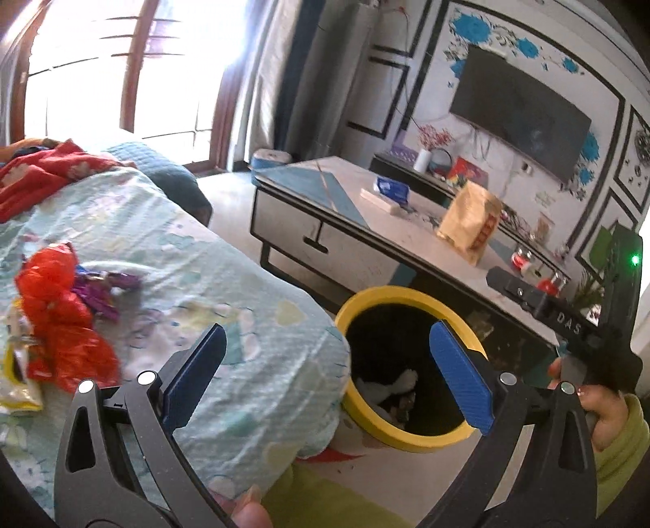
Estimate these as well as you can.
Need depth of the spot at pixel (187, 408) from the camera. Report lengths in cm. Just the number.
6.5
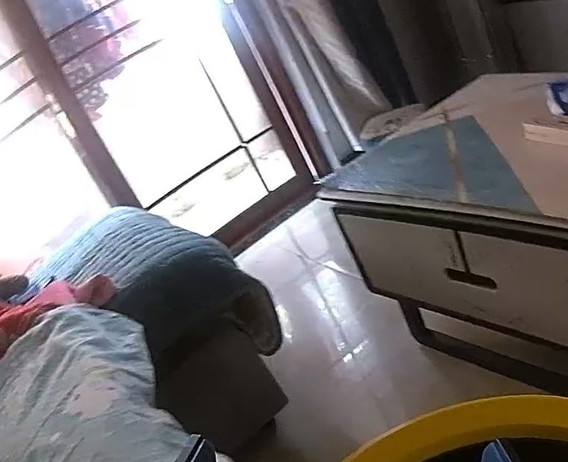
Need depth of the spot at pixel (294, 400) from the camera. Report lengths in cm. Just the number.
107.3
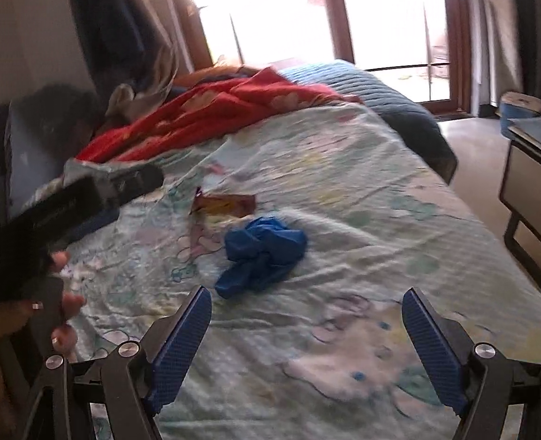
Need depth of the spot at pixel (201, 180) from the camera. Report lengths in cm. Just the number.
38.5
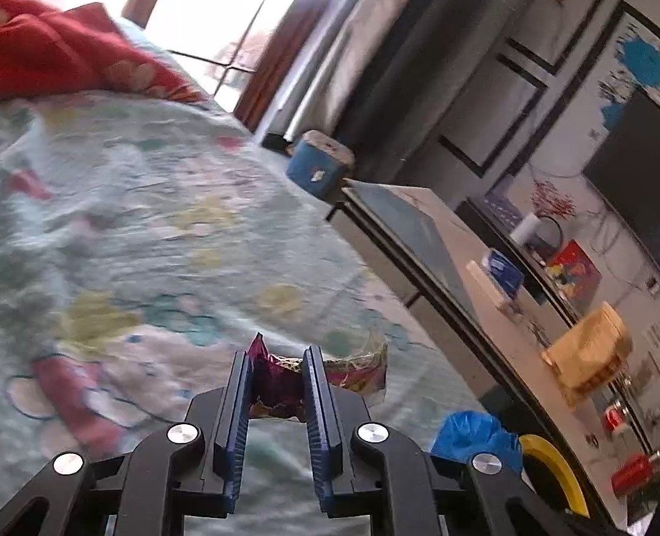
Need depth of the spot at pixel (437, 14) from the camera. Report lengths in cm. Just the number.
177.9
